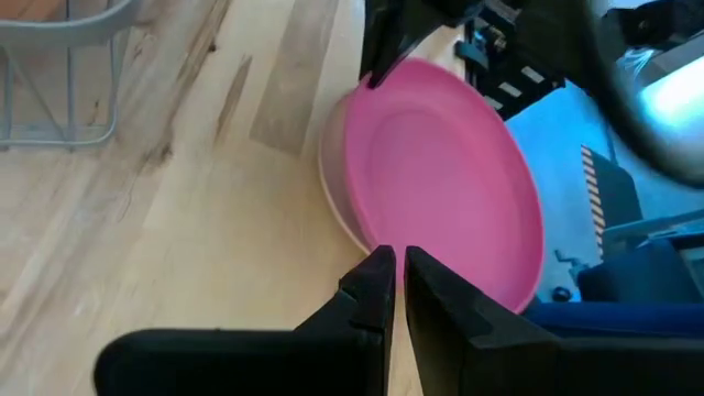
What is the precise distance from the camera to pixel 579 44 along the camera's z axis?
15.0 centimetres

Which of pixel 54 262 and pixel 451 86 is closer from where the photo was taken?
pixel 54 262

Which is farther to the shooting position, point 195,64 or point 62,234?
point 195,64

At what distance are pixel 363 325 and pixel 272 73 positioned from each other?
29.7 centimetres

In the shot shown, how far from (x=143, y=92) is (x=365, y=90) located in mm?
158

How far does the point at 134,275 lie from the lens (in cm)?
20.8

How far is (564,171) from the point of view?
5.504ft

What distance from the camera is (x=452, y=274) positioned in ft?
0.274

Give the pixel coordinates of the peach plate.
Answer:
[329, 180]

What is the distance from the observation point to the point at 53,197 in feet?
0.665

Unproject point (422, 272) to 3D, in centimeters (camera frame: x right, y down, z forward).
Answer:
(1.6, 1.7, 8.5)

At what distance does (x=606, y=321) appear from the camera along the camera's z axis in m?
0.656

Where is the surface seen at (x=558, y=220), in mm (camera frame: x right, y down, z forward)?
(858, 84, 1493)

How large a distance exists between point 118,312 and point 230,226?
81 mm

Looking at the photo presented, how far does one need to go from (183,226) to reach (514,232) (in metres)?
0.242

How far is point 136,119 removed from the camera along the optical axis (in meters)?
0.242

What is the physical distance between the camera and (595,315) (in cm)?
68.8

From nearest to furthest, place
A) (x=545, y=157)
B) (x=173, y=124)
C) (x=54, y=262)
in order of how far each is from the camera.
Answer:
(x=54, y=262), (x=173, y=124), (x=545, y=157)

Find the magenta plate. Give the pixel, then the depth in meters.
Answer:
[441,209], 0.258 meters
